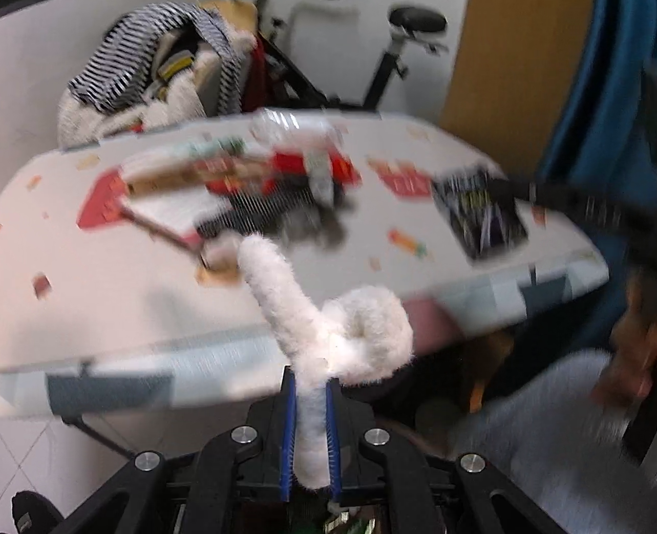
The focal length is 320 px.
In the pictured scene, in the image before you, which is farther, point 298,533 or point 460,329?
point 298,533

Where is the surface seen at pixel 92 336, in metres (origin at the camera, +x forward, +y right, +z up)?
(0.198, -0.190, -0.052)

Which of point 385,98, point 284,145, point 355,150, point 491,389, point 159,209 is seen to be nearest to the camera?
point 159,209

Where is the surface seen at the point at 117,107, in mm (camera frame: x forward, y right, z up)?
(700, -616, 500)

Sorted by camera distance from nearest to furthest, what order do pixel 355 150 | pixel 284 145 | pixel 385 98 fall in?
pixel 284 145, pixel 355 150, pixel 385 98

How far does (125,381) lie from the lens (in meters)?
0.18

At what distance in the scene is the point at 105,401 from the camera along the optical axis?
0.17m

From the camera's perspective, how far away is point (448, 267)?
0.995 ft

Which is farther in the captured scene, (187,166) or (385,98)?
(385,98)

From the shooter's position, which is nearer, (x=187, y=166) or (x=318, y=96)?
(x=187, y=166)

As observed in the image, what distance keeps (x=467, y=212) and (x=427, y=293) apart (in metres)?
0.10

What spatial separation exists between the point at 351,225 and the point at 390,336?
21.8 centimetres

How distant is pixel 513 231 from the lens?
0.613 ft

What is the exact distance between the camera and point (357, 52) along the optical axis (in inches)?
45.11

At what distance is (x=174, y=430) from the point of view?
1.887 feet

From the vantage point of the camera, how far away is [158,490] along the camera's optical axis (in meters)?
0.05

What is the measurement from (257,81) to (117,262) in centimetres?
91.1

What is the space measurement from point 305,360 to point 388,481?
7.2cm

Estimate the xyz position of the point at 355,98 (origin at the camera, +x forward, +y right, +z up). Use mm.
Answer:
(1282, 129, 767)

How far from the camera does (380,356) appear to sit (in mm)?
126

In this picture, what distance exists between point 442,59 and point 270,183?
3.835 ft

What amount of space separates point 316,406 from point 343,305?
46 mm

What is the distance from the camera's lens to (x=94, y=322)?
20.7 centimetres
